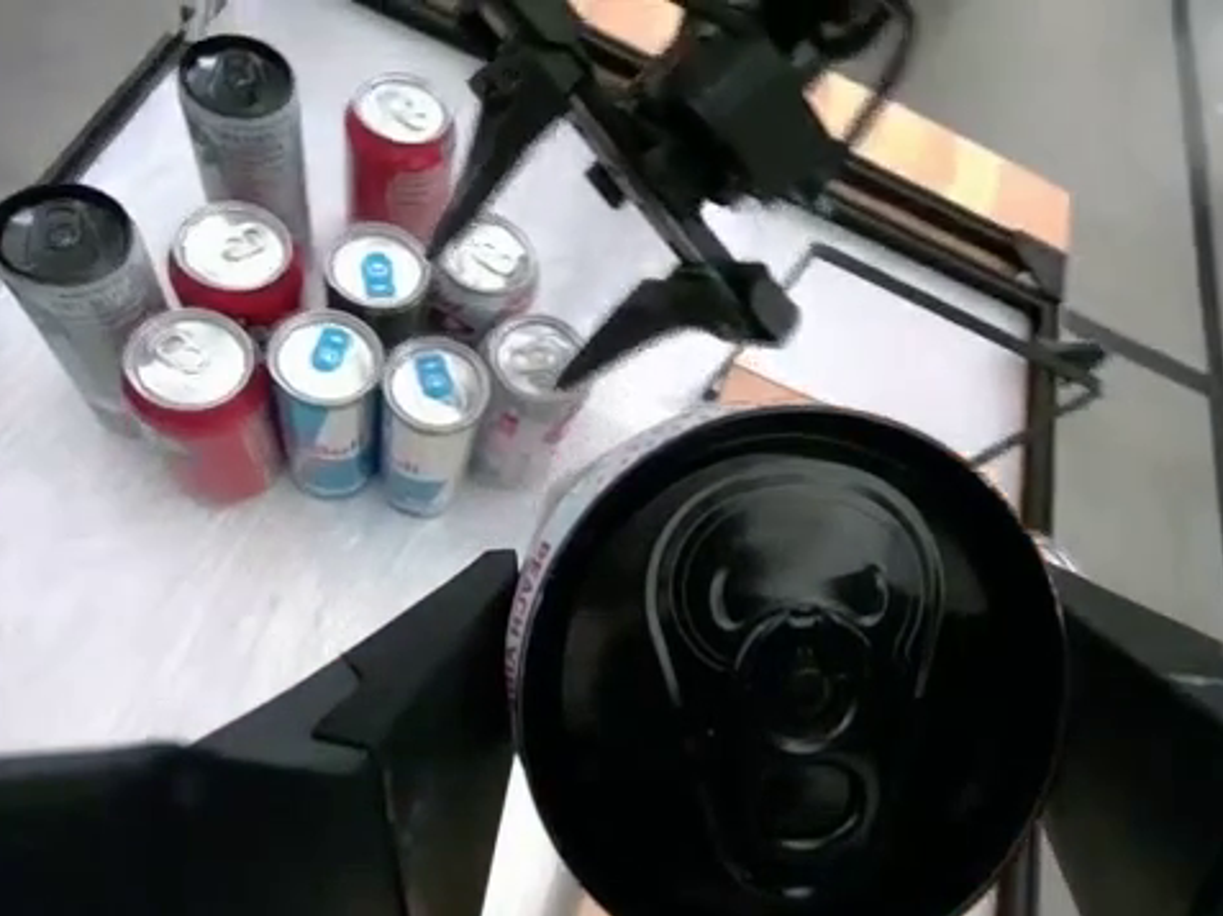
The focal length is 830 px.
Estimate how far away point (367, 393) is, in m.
0.404
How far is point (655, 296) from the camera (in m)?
0.357
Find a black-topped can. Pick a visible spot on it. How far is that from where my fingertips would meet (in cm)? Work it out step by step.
Where the fingertips would meet: pixel (751, 601), depth: about 10.9 cm
Black-topped can: pixel (237, 85), depth: about 41.4 cm
Forward = object depth - fingertip depth = 41.4 - 10.9 = 30.5 cm
Right of the fingertips: about -22.9 cm
Down from the fingertips: about -20.7 cm
Straight-line distance = sqrt(forward^2 + right^2 + down^2) = sqrt(30.5^2 + (-22.9)^2 + (-20.7)^2) = 43.4 cm
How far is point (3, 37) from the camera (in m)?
1.285
